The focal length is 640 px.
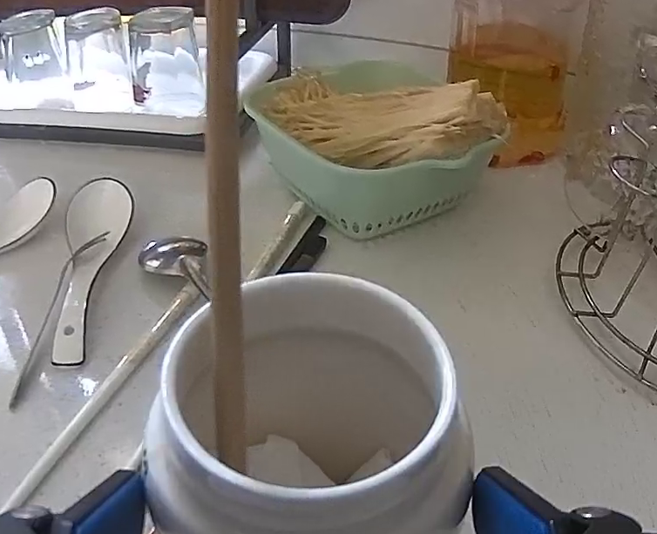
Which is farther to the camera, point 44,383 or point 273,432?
point 44,383

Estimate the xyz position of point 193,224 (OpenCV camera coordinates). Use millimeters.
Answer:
(-85, -28, 400)

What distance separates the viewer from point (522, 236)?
0.398 m

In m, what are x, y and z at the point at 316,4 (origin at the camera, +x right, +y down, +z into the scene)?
(-0.007, -0.198, 0.457)

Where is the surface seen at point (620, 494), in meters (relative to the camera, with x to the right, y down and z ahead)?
(0.132, 0.099, 0.253)

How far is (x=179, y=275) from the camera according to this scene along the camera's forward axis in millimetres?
359

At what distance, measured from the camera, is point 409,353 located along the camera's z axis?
140 mm

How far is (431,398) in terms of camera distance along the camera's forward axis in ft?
0.439

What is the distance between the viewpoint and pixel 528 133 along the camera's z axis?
0.456 metres

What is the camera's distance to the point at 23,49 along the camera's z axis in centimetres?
51.2

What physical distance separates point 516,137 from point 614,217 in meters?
0.093

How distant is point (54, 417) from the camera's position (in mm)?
279

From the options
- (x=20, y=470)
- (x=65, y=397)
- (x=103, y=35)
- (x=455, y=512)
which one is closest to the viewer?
(x=455, y=512)

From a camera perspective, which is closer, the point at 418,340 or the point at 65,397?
the point at 418,340

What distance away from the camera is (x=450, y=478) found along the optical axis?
0.114 meters

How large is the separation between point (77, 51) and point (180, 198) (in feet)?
0.619

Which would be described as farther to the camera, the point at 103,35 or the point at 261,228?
the point at 103,35

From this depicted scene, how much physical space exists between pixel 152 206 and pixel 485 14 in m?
0.264

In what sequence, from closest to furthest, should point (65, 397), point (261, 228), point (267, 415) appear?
point (267, 415)
point (65, 397)
point (261, 228)

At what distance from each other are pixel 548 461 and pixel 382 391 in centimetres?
15.6

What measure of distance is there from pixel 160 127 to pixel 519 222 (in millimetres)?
267

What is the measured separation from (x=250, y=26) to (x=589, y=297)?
310 mm

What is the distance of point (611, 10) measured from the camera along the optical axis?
0.398m
